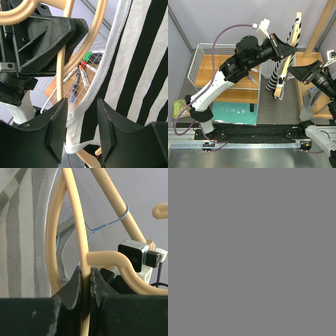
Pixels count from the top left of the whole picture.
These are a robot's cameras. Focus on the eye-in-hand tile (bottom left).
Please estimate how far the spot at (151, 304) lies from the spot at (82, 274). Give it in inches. 3.5 in
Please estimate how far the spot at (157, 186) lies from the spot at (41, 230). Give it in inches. 18.9 in
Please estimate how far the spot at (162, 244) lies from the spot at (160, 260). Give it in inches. 14.5 in
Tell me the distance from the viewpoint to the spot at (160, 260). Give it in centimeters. 23.7 cm
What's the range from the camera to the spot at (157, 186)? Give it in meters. 0.505 m
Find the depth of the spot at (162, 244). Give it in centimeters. 56.4 cm
